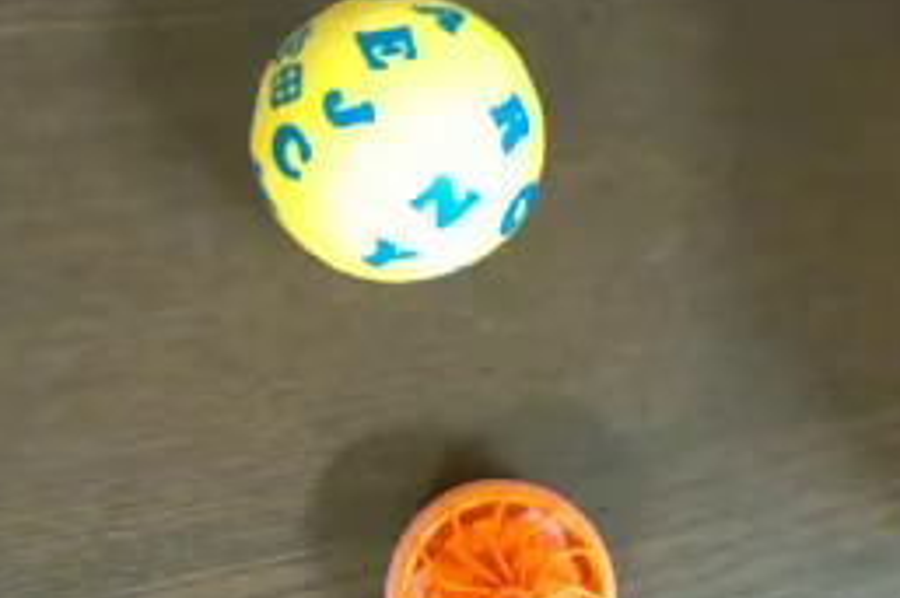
The lettered yellow ball appears at a camera distance of 0.232 m.
The width across the lettered yellow ball works out to 0.062 m.
